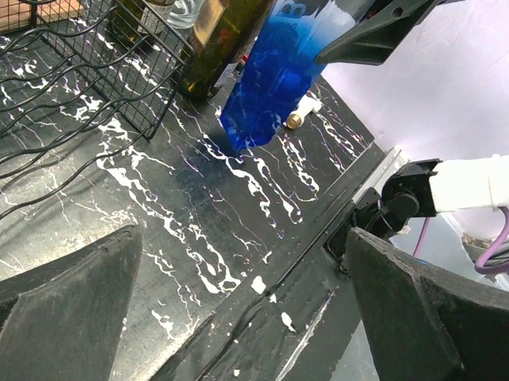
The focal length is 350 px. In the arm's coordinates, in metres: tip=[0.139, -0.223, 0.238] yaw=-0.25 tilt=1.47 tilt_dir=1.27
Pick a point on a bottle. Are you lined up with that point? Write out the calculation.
Bottle: pixel (230, 20)
Spot straight below the gripper: (114, 329)
Error right in the picture ≈ 0.028 m
Error up in the picture ≈ 0.323 m
Picture right, in the arm's axes = (cos(yaw), sin(yaw)) = (cos(-0.25), sin(-0.25)) = (0.969, -0.247)
Picture up, in the arm's axes = (-sin(yaw), cos(yaw)) = (0.247, 0.969)
Move = error right · picture right + error up · picture up = 0.028 · (0.969, -0.247) + 0.323 · (0.247, 0.969) = (0.107, 0.306) m
Target = tip + move = (0.139, -0.223) + (0.107, 0.306) = (0.246, 0.083) m
Length of the move = √(0.107² + 0.306²) = 0.324 m
Lined up (within 0.02 m)? 0.324 ≥ 0.02, so no
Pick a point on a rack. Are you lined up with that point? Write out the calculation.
Rack: pixel (9, 51)
Spot straight below the gripper: (114, 329)
Error right in the picture ≈ -0.177 m
Error up in the picture ≈ 0.275 m
Picture right, in the arm's axes = (cos(yaw), sin(yaw)) = (cos(-0.25), sin(-0.25)) = (0.969, -0.247)
Picture up, in the arm's axes = (-sin(yaw), cos(yaw)) = (0.247, 0.969)
Move = error right · picture right + error up · picture up = -0.177 · (0.969, -0.247) + 0.275 · (0.247, 0.969) = (-0.104, 0.310) m
Target = tip + move = (0.139, -0.223) + (-0.104, 0.310) = (0.035, 0.087) m
Length of the move = √((-0.104)² + 0.310²) = 0.327 m
Lined up (within 0.02 m)? 0.327 ≥ 0.02, so no
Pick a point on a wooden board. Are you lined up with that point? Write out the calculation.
Wooden board: pixel (2, 19)
Spot straight below the gripper: (114, 329)
Error right in the picture ≈ -0.195 m
Error up in the picture ≈ 0.305 m
Picture right, in the arm's axes = (cos(yaw), sin(yaw)) = (cos(-0.25), sin(-0.25)) = (0.969, -0.247)
Picture up, in the arm's axes = (-sin(yaw), cos(yaw)) = (0.247, 0.969)
Move = error right · picture right + error up · picture up = -0.195 · (0.969, -0.247) + 0.305 · (0.247, 0.969) = (-0.114, 0.344) m
Target = tip + move = (0.139, -0.223) + (-0.114, 0.344) = (0.025, 0.121) m
Length of the move = √((-0.114)² + 0.344²) = 0.362 m
Lined up (within 0.02 m)? 0.362 ≥ 0.02, so no
